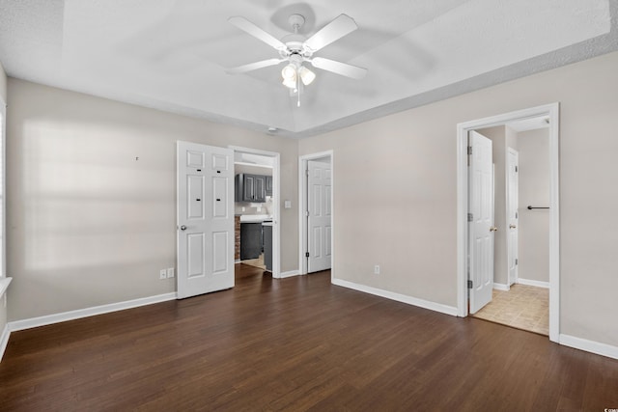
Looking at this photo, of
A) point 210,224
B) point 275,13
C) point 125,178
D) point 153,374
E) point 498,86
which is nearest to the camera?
point 153,374

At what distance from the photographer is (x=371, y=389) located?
6.44 feet

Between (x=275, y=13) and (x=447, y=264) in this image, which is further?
(x=447, y=264)

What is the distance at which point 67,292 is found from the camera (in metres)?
3.14

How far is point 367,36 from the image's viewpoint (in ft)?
9.34

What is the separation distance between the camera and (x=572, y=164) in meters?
2.53

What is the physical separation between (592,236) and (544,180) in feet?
8.23

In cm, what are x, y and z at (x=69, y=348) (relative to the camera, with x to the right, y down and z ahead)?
(-216, 128, 253)

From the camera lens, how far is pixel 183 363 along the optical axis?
230 cm

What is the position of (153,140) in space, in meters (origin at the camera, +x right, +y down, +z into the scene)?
(-2.07, -0.87, 3.73)

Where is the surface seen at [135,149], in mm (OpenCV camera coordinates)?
(-2208, -726, 3586)

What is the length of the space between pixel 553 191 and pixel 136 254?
15.2ft

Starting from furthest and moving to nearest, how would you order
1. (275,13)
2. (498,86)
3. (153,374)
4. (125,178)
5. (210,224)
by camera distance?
1. (210,224)
2. (125,178)
3. (498,86)
4. (275,13)
5. (153,374)

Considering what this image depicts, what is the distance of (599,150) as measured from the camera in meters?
2.41

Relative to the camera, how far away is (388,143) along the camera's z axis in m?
3.98

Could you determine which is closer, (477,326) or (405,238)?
(477,326)

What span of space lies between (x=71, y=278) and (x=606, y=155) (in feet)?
17.7

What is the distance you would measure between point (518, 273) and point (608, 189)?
9.10 feet

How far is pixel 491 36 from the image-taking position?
2504 mm

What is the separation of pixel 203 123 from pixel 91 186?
166 centimetres

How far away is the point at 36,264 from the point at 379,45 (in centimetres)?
434

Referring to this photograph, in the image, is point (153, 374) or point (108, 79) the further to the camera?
point (108, 79)

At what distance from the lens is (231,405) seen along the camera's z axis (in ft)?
5.90
